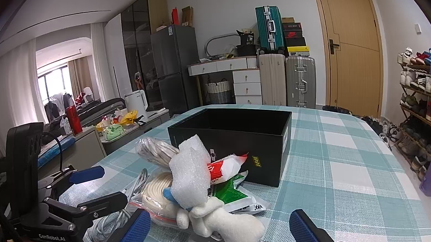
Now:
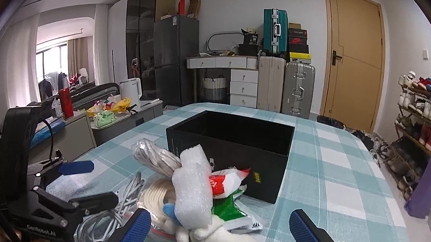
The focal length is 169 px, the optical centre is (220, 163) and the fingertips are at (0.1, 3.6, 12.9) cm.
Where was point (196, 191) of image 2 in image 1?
[190, 171]
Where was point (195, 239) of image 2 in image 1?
[193, 218]
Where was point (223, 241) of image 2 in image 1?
[223, 221]
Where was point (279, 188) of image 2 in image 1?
[282, 172]
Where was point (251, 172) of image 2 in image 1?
[250, 157]
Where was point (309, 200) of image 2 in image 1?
[314, 181]
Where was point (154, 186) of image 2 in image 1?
[157, 178]
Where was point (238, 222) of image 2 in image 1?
[239, 203]
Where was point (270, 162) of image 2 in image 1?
[266, 143]
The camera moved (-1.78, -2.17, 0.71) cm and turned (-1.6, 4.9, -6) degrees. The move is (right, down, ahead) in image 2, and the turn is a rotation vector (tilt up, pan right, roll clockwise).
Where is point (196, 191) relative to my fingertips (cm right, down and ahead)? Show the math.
Match in image 1: (190, 171)
Lens distortion: small
Without the rotation = (190, 171) rotated by (1.6, -4.9, 6) degrees = (174, 162)
Parallax in y = 162 − 191 = -29 px
Pixels from centre = 162 − 163 = -1 px
Depth = (focal length × move down − pixels from centre × move ahead) / parallax = (169 × (-2.17) − (-1) × 0.71) / (-29) = (-366.73 − (-0.71)) / (-29) = -366.02 / (-29) = 12.6 cm
Right of the camera = (x − centre x) × depth / focal length = (196 − 220) × 12.6 / 169 = -1.8 cm
Down from the camera = (y − centre y) × depth / focal length = (191 − 163) × 12.6 / 169 = 2.1 cm
Offset = (right, down, depth) − fingertips = (-1.8, 2.1, 12.6) − (0.1, 3.6, 12.9) = (-1.9, -1.5, -0.3) cm
Between the fingers? maybe
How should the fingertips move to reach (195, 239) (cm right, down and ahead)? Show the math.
Match in image 1: (193, 218)
Lens distortion: too large to triangulate
Depth by eye ≈ 12.8 cm
Right of the camera ≈ -2.1 cm
Down from the camera ≈ 6.2 cm
Offset = (right, down, depth) − fingertips = (-2.1, 6.2, 12.8) − (0.1, 3.6, 12.9) = (-2.2, 2.6, -0.1) cm
Between the fingers? no
